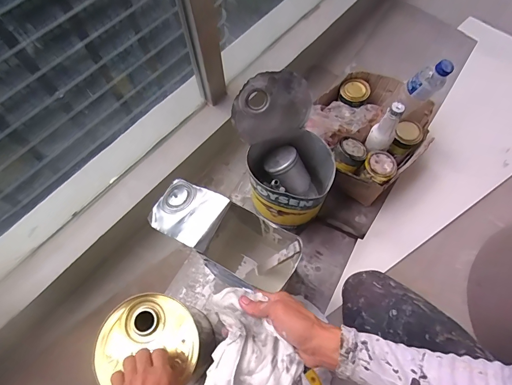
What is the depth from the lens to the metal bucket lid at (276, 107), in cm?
62.4
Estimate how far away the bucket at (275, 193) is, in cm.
71.4
